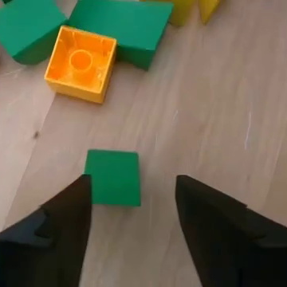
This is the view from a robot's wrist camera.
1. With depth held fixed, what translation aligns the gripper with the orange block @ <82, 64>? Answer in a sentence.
It needs 2.6 cm to the left and 4.9 cm up.
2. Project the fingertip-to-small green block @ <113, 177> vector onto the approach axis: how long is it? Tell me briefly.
About 2.3 cm, forward only.
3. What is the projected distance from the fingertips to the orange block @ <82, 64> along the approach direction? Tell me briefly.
Roughly 5.6 cm ahead of the tips.
